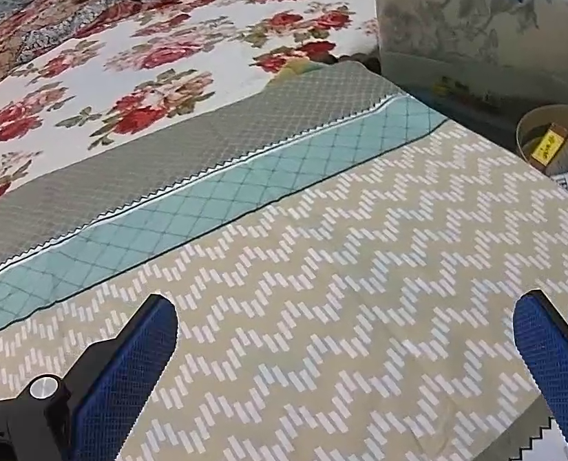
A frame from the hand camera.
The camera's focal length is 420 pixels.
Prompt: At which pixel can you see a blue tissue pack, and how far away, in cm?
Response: I can't spot any blue tissue pack.

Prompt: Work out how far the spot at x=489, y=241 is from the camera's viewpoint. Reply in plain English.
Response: The range from the camera to the spot at x=489, y=241 is 32.9 cm.

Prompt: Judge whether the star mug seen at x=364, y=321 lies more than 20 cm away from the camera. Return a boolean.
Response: I can't spot any star mug.

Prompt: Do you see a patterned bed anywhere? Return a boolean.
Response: true

